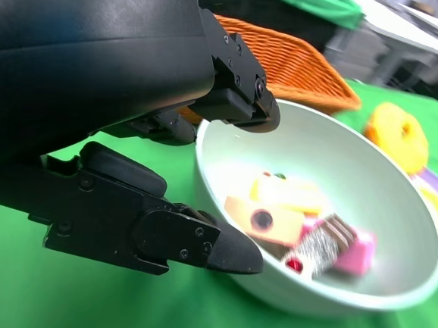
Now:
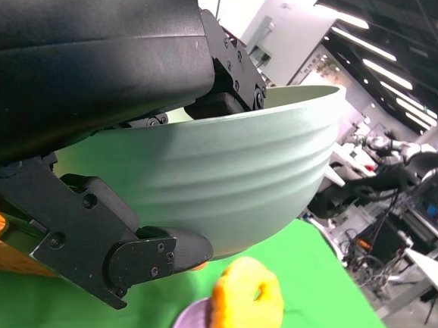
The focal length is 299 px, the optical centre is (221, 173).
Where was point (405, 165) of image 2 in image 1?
out of view
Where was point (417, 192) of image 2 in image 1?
out of view
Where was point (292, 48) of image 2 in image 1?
out of view
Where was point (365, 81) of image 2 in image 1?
out of view
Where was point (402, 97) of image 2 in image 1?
out of view
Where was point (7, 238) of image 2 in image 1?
on the gripper
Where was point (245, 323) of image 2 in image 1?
[398, 152]
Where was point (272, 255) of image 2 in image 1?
hidden
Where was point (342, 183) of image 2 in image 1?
out of view
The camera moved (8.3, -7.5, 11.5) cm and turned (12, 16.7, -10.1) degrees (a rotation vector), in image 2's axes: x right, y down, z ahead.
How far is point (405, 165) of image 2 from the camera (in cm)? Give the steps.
In image 1: out of view, so can't triangulate
Estimated depth ≈ 178.3 cm
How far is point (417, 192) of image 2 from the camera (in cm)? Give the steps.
In image 1: out of view, so can't triangulate
Estimated depth ≈ 306.5 cm
